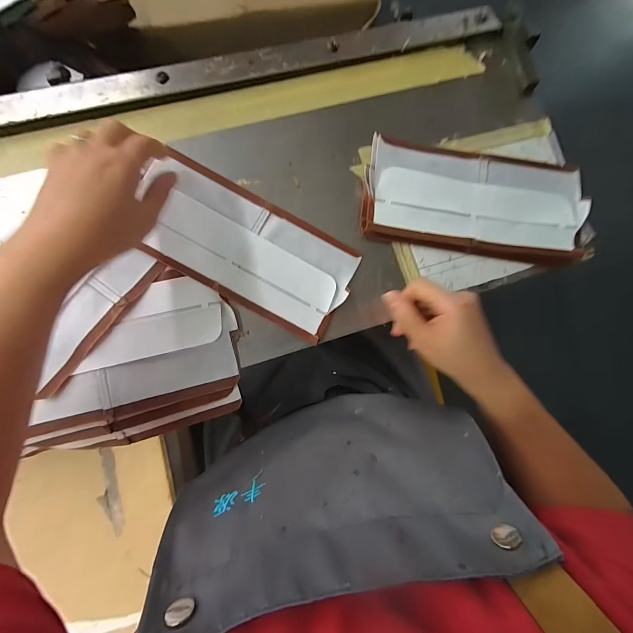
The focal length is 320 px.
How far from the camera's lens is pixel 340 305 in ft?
1.053

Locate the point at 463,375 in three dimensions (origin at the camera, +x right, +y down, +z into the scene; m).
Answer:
(0.124, 0.050, 0.267)

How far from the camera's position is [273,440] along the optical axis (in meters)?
0.274

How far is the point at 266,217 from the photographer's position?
325 millimetres

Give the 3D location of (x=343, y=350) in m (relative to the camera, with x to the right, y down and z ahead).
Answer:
(0.045, 0.056, 0.527)

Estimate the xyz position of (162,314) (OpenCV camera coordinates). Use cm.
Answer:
(-14.7, -0.2, 30.2)

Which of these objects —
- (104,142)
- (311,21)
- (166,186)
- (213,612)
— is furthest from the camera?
(311,21)

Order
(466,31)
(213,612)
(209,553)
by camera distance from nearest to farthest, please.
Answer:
1. (213,612)
2. (209,553)
3. (466,31)

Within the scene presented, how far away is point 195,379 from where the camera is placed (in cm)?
30.1

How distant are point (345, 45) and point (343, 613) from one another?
18.84 inches

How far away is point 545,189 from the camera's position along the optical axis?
1.130 feet

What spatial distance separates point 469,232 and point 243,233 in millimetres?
238

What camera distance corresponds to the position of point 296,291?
12.71 inches

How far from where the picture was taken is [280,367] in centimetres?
49.2

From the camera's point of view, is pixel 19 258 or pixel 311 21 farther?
pixel 311 21

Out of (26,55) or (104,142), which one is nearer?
(104,142)

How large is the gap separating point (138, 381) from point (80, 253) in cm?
14.0

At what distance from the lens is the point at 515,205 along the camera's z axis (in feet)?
1.127

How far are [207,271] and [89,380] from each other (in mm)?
146

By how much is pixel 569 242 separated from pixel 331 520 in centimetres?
36.7

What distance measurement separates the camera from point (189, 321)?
303 millimetres

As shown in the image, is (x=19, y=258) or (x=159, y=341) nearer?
(x=19, y=258)
